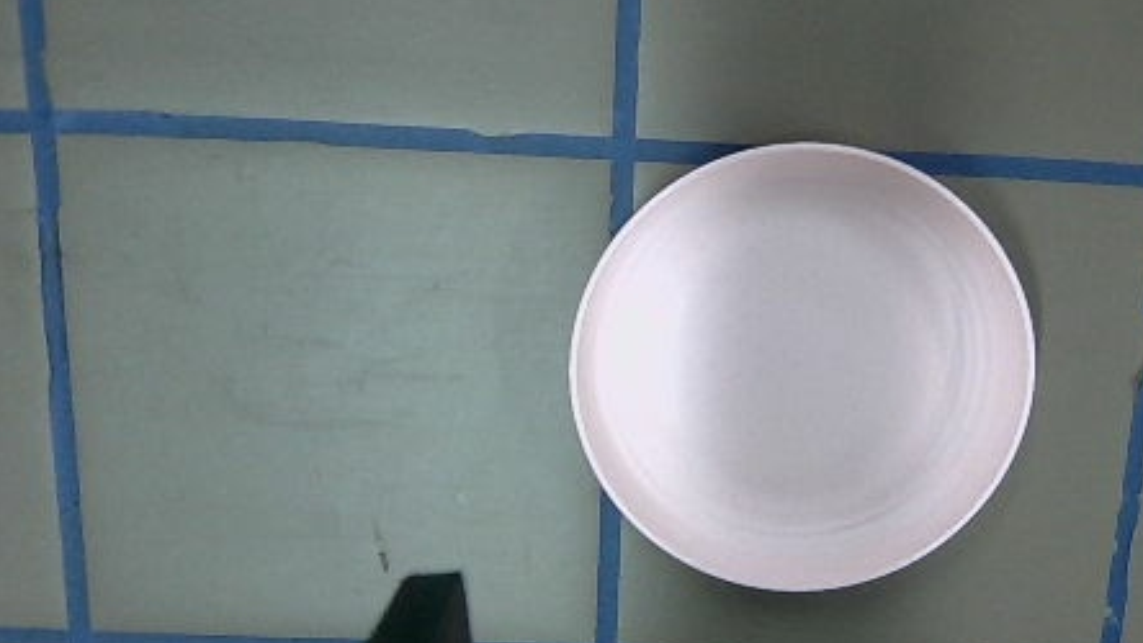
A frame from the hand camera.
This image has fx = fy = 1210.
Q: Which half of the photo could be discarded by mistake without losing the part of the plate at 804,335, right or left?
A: Left
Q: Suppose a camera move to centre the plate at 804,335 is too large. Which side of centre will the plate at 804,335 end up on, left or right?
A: Left
